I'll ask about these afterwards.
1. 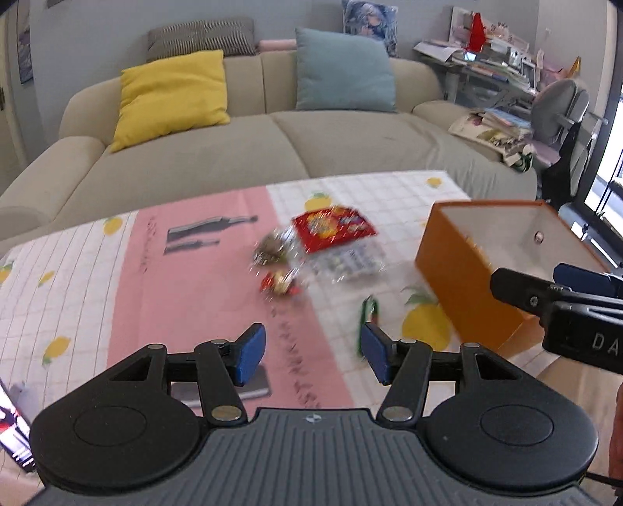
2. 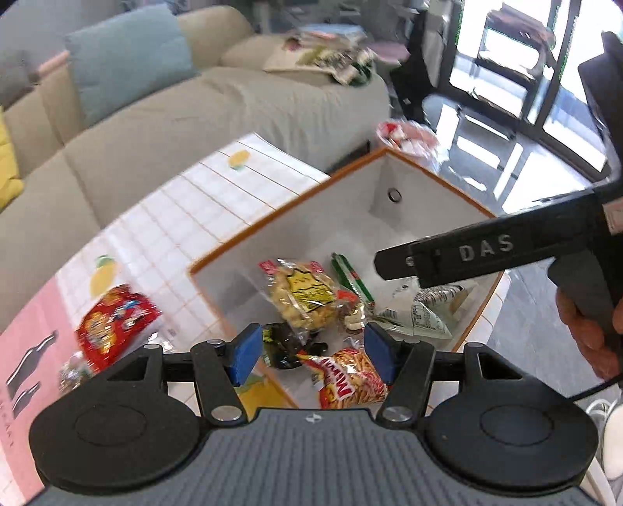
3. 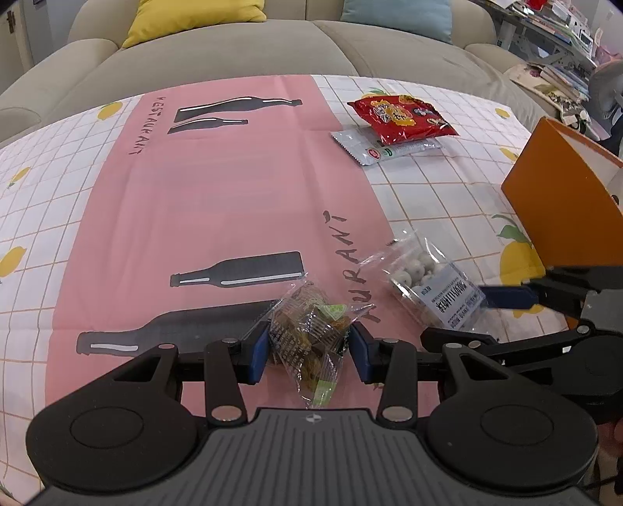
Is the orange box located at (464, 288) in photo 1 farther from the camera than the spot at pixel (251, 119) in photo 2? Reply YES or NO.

NO

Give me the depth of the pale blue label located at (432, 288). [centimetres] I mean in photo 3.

roughly 18.4 centimeters

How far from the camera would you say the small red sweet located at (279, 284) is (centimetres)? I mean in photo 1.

roughly 37.8 centimeters

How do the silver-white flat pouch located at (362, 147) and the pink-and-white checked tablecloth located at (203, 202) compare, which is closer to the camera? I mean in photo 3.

the pink-and-white checked tablecloth

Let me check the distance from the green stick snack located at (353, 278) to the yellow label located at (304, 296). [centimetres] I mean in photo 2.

roughly 7.4 centimeters

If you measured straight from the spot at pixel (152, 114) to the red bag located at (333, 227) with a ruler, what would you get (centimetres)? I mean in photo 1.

roughly 81.8 centimeters

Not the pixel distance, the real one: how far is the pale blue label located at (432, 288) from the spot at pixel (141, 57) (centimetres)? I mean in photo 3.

roughly 76.6 centimeters

